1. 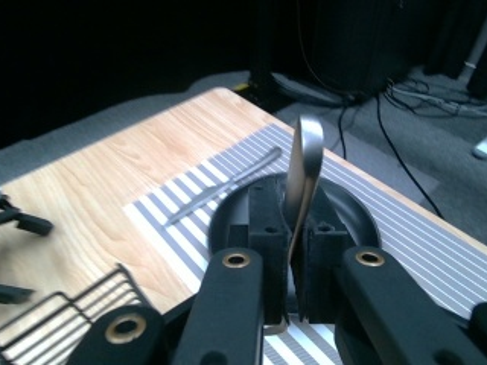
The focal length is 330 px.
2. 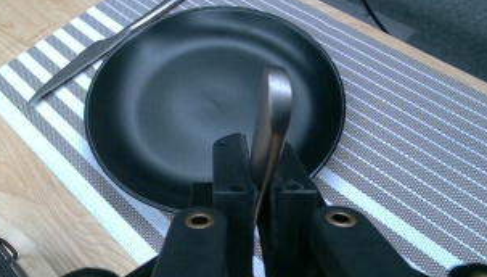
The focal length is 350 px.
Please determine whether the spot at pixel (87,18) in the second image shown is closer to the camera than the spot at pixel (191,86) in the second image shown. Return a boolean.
false
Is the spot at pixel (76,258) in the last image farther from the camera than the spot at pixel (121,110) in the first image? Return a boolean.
false
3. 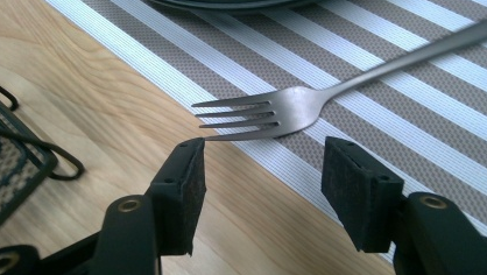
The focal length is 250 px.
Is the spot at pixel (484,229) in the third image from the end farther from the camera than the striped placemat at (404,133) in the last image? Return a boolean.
true
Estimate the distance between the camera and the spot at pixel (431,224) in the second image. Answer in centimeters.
26.1 cm
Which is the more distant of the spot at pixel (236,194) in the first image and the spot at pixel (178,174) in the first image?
the spot at pixel (178,174) in the first image
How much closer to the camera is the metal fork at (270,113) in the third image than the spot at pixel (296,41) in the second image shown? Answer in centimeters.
19.2 cm
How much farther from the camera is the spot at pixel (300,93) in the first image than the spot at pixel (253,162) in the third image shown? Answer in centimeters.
165.2 cm
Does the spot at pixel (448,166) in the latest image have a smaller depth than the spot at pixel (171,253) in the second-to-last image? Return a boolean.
false
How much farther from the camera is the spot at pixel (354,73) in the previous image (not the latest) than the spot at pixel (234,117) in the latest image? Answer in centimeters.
20.6 cm
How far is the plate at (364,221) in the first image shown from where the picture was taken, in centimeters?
41.9 cm
